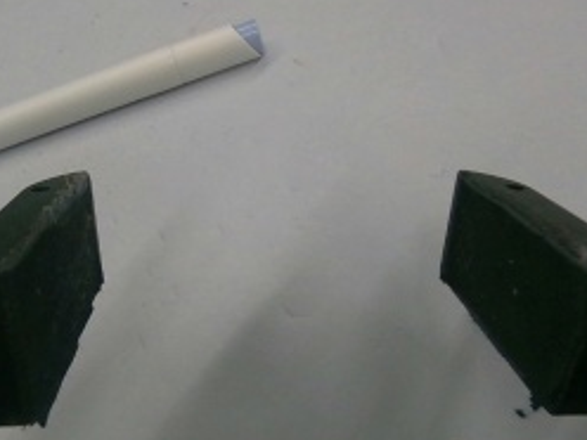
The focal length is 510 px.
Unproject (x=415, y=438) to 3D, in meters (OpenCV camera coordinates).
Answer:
(0.024, 0.043, 0.102)

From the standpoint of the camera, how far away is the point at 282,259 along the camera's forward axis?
12.9 centimetres

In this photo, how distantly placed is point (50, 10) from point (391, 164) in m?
0.166

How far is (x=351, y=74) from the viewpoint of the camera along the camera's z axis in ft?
0.516

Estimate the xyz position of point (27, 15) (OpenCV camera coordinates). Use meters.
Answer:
(-0.116, -0.089, 0.214)

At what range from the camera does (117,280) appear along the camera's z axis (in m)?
0.134

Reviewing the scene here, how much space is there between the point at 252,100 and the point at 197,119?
0.018m

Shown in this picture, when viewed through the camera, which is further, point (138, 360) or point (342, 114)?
point (342, 114)

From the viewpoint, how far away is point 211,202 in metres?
0.142

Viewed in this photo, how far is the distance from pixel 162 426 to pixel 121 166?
81 millimetres

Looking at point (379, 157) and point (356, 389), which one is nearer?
point (356, 389)

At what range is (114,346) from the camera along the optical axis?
0.407 ft

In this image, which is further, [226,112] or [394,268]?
[226,112]

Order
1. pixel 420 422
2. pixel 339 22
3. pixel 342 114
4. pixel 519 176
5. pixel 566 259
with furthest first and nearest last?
pixel 339 22
pixel 342 114
pixel 519 176
pixel 420 422
pixel 566 259

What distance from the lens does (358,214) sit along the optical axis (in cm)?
13.2

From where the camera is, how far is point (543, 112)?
13.7 cm

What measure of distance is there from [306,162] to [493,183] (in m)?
0.057

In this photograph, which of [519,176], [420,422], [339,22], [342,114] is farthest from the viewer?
[339,22]

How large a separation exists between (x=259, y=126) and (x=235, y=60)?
0.027 metres

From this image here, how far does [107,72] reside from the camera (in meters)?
0.165

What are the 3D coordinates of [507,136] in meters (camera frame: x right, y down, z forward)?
(0.054, -0.021, 0.136)

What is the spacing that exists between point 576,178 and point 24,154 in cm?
16.3

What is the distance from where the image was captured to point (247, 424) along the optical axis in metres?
0.109
